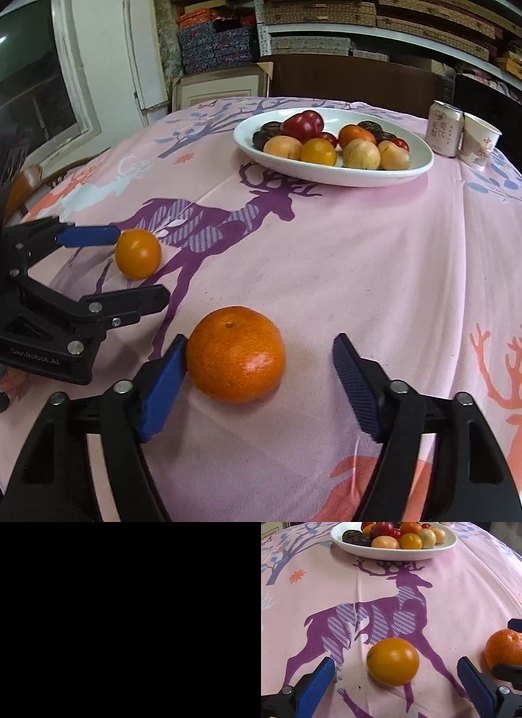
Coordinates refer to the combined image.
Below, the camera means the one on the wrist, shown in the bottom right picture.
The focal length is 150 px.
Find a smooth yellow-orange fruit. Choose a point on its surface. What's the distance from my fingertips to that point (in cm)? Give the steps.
Where the fingertips would meet: at (395, 656), depth ≈ 13.1 cm
Smooth yellow-orange fruit: at (392, 661), depth ≈ 9.6 cm
Ahead = object depth - fingertip depth = 9.6 - 13.1 = -3.5 cm
Right of the fingertips ≈ -0.2 cm
Down from the fingertips ≈ -0.5 cm
Total distance = √(ahead² + right² + down²) = √((-3.5)² + (-0.2)² + (-0.5)²) = 3.5 cm
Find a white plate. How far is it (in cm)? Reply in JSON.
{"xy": [436, 549], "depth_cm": 20.0}
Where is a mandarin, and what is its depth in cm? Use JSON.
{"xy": [506, 649], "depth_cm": 10.3}
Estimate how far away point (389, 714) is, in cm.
10.0
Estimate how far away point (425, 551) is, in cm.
19.3
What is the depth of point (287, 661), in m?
0.118
